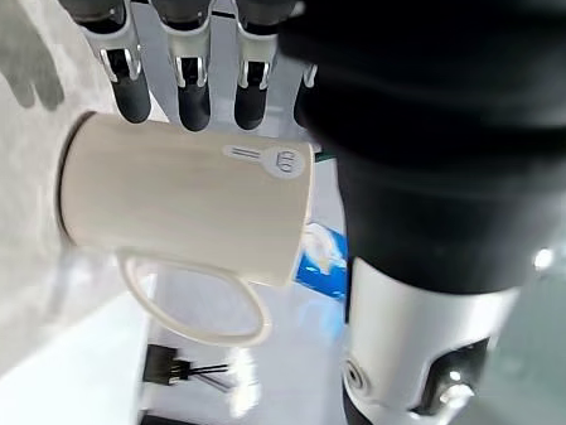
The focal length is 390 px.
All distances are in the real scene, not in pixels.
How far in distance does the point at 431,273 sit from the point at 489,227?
1.5 cm

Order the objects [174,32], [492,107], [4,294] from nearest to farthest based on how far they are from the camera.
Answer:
[492,107]
[174,32]
[4,294]

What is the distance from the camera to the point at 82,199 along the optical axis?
0.183 metres

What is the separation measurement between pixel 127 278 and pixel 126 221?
0.139 ft

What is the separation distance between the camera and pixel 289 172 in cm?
19.5

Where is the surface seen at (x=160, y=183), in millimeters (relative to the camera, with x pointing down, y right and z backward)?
(-14, -60, -186)

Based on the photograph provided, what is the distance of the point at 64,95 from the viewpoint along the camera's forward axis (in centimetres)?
17.0

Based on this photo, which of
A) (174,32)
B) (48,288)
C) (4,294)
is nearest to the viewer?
(174,32)

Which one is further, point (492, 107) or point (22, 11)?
point (22, 11)

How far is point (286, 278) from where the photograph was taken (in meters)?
0.205

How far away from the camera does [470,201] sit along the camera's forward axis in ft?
0.227

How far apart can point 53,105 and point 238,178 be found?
0.088 metres

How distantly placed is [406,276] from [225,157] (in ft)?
0.418

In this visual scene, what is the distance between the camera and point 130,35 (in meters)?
0.110

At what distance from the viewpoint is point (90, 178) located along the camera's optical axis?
182mm

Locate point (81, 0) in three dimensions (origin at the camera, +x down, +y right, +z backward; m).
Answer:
(-0.042, -0.040, -0.075)

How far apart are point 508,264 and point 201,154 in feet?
0.477

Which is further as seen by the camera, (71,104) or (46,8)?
(71,104)

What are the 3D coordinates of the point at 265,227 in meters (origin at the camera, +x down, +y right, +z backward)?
(0.007, -0.010, -0.196)

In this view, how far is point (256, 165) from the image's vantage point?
0.636ft

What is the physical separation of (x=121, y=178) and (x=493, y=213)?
0.161m

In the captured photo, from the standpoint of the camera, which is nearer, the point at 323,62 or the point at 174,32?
the point at 323,62

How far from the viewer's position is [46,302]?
19.2cm
